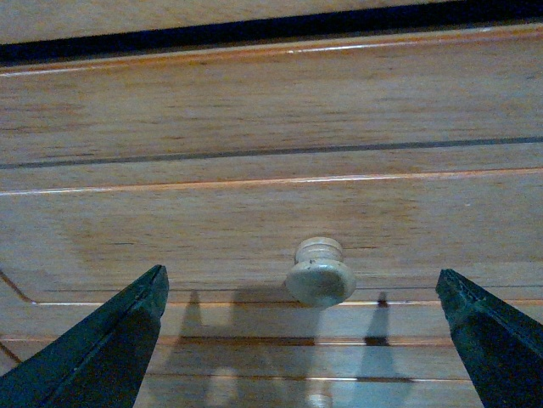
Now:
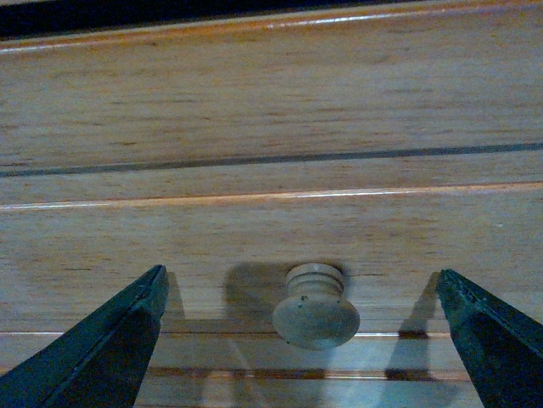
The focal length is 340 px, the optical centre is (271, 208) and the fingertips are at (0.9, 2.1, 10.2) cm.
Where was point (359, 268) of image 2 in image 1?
[355, 241]
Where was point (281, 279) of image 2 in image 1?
[292, 251]
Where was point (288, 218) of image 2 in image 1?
[299, 198]
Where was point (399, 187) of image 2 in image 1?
[387, 173]
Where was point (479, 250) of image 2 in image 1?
[452, 226]
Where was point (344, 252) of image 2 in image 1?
[343, 227]
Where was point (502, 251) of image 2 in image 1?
[471, 226]
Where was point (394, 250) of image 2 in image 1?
[383, 226]
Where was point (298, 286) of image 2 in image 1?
[306, 254]
